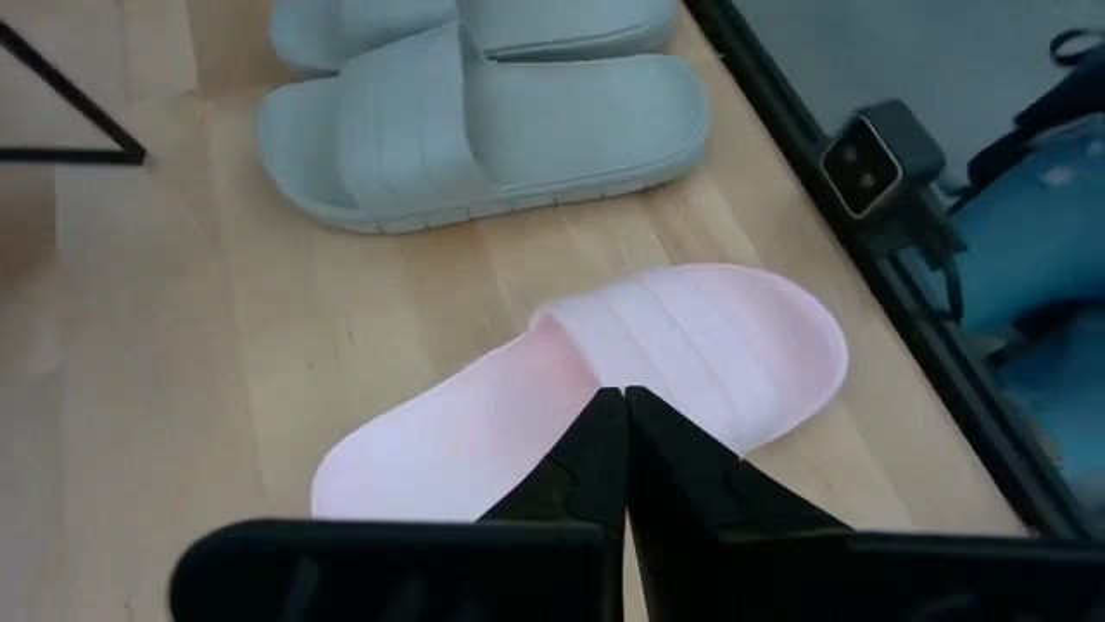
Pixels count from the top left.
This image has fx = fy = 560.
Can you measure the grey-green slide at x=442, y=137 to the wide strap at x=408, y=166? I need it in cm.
2.3 cm
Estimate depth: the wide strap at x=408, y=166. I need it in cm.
27.9 cm
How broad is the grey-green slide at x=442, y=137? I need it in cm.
10.3 cm
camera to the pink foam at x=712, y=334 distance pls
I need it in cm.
24.4 cm
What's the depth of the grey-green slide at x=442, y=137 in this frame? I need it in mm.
273 mm
